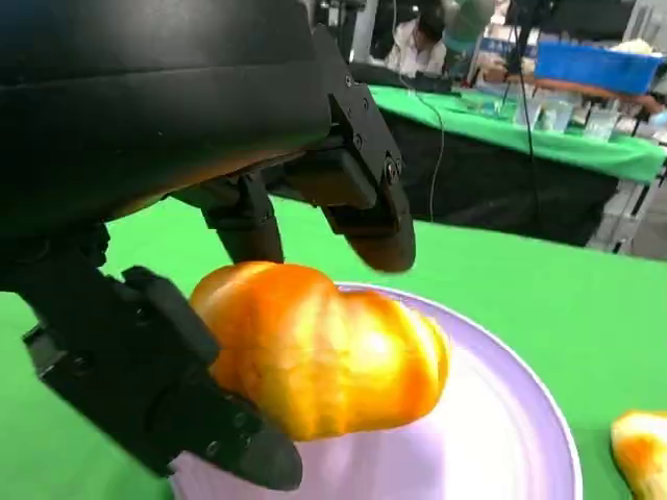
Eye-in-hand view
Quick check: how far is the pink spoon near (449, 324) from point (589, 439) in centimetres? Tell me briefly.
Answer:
No pink spoon in view, so I can't say.
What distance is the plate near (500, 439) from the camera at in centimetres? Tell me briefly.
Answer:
Estimated at 21.0cm.
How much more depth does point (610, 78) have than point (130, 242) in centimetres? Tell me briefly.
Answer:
Looks like 47.9cm.
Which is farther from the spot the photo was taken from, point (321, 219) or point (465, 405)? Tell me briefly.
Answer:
It would be point (321, 219).
